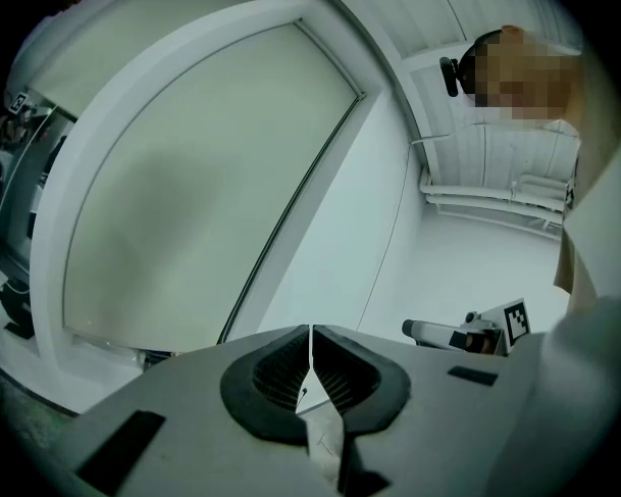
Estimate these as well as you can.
**Question:** What's the depth to the point at (x=386, y=299)?
**Answer:** 139 centimetres

**Question:** What's the depth to the point at (x=216, y=240)?
**Answer:** 61 centimetres

**Question:** What's the depth to the point at (x=211, y=241)?
**Answer:** 59 centimetres

**Question:** What's the depth to the point at (x=371, y=130)?
**Answer:** 78 centimetres

**Question:** What's the depth to the point at (x=410, y=195)?
**Answer:** 133 centimetres

**Question:** What's the depth to the point at (x=434, y=306)?
**Answer:** 131 centimetres

